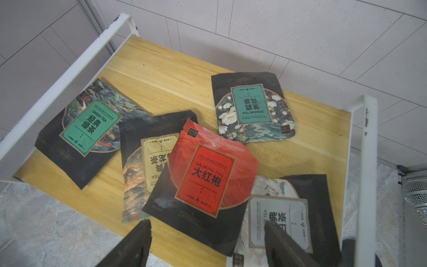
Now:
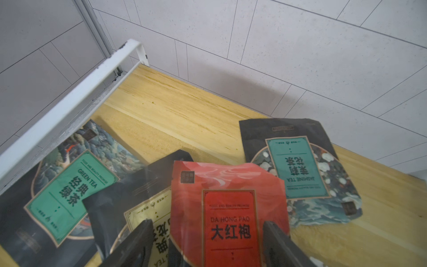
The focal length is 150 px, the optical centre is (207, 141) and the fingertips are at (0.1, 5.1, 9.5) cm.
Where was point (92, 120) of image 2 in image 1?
[99, 79]
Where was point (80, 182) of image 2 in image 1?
[95, 118]
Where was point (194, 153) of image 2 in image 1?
[176, 99]
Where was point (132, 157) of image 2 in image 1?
[130, 103]
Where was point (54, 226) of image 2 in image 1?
[80, 145]
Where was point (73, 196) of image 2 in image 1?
[91, 127]
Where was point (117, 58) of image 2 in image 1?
[112, 29]
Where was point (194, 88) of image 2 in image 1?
[176, 52]
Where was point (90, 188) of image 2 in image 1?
[102, 122]
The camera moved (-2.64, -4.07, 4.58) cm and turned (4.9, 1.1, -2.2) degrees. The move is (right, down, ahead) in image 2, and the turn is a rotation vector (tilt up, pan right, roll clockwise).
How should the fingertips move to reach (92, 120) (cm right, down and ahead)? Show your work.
In image 1: (99, 79)
Lens distortion: small, but non-square pixels can throw off triangulation
Depth by eye: about 13.1 cm
Right of the camera = (x - centre x) * depth / focal length = (92 - 207) * 13.1 / 150 = -10.0 cm
Down from the camera = (y - centre y) * depth / focal length = (120 - 141) * 13.1 / 150 = -1.8 cm
Offset = (right, down, depth) - fingertips = (-10.0, -1.8, 13.1) - (0.1, 5.1, 9.5) = (-10.1, -6.9, 3.6) cm
Would closing now pinch that exact spot? no
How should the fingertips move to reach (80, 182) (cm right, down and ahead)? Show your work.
In image 1: (95, 118)
Lens distortion: small, but non-square pixels can throw off triangulation
Depth by eye: about 10.9 cm
Right of the camera: about -9.2 cm
Down from the camera: about 2.7 cm
Offset = (right, down, depth) - fingertips = (-9.2, 2.7, 10.9) - (0.1, 5.1, 9.5) = (-9.3, -2.4, 1.4) cm
Would closing now pinch that exact spot? no
